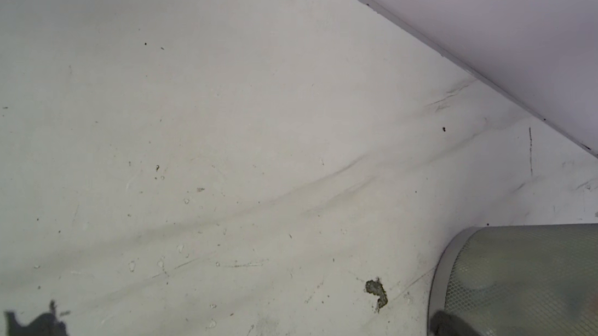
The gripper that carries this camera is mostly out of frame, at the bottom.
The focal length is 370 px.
Input: What's the fingertip-to-target distance if the target is the bin seen at column 589, row 314? Measure in inches.
Output: ~13.0 inches.
